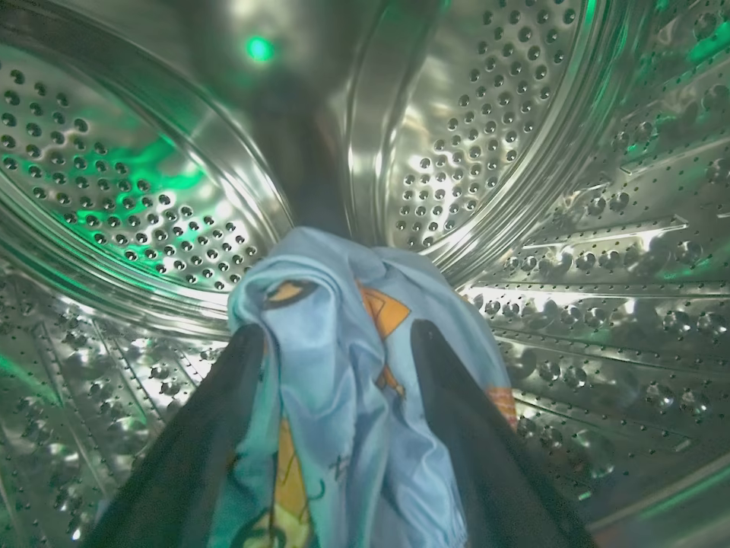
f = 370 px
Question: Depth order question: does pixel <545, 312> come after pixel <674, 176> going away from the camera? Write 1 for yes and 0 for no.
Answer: 1

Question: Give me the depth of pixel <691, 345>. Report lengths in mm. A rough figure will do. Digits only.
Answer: 195

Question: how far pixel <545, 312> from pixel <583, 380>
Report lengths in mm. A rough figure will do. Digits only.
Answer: 55

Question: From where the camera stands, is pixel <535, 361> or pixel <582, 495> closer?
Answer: pixel <582, 495>

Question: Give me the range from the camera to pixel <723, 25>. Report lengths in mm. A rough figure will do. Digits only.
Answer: 183

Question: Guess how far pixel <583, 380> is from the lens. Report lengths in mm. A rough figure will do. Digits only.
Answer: 232

